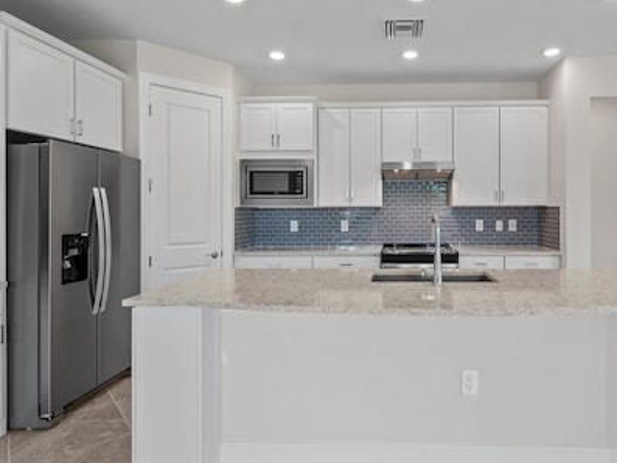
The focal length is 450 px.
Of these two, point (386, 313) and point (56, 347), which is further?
point (56, 347)

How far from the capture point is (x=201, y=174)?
159 inches

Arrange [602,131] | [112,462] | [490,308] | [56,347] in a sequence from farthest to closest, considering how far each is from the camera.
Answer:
[602,131]
[56,347]
[112,462]
[490,308]

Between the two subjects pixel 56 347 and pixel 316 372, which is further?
pixel 56 347

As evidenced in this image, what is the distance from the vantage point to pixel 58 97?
10.1 ft

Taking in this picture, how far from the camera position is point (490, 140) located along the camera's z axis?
13.2 ft

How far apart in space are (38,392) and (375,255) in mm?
2538

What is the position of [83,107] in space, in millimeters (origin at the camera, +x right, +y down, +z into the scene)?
(-1481, -840, 3320)

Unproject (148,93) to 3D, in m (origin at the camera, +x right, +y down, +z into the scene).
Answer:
(-1.22, -1.09, 3.78)

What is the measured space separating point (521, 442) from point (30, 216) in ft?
9.20

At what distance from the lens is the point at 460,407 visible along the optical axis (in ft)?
6.52

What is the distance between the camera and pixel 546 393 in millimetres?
1911

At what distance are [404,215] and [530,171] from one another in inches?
51.1

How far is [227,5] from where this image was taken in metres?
2.98

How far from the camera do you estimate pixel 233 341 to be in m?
2.18

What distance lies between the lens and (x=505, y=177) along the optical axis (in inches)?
158

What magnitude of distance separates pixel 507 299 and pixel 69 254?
8.20ft

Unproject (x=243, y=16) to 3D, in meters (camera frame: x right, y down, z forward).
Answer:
(-0.42, -1.46, 3.13)

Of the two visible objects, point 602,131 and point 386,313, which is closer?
point 386,313

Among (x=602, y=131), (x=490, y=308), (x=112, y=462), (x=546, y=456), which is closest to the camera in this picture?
(x=490, y=308)

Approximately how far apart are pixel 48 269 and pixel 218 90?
6.73ft

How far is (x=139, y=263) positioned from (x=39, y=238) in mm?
924

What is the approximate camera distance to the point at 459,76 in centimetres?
415
